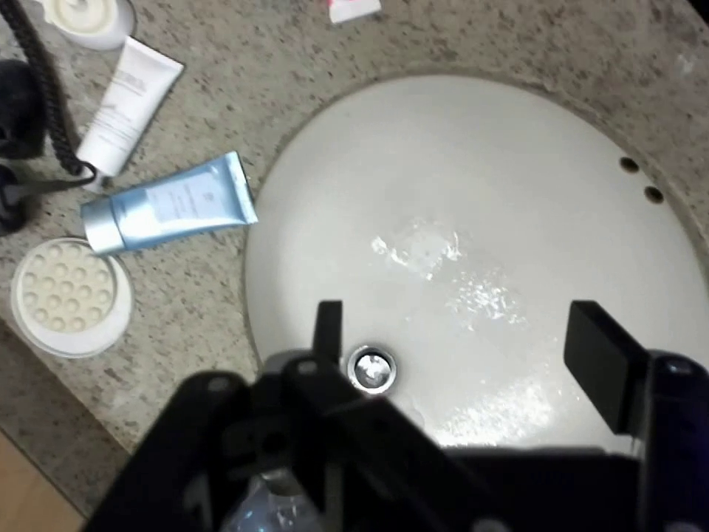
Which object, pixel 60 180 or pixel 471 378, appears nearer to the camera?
pixel 60 180

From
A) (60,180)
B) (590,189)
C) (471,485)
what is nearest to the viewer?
(471,485)

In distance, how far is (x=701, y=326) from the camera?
427 millimetres

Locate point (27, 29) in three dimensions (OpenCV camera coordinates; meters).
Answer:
(-0.236, -0.171, 0.392)

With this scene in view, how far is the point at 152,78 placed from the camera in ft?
1.280

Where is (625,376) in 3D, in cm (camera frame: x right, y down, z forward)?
(6.5, 2.6, 13.0)

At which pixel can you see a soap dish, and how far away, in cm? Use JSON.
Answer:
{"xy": [73, 295], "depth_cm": 40.8}

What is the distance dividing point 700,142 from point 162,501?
0.448m

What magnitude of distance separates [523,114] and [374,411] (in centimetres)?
36.0

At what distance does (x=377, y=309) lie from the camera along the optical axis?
0.430 metres

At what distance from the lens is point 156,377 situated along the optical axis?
1.389ft

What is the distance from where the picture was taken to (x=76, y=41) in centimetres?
38.6

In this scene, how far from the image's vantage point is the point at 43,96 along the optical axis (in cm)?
39.0

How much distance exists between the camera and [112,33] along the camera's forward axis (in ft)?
1.254

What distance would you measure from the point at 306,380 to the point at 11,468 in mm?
310

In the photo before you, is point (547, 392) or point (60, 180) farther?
point (547, 392)

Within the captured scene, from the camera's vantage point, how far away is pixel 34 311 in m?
0.412

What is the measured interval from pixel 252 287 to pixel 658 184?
1.047ft
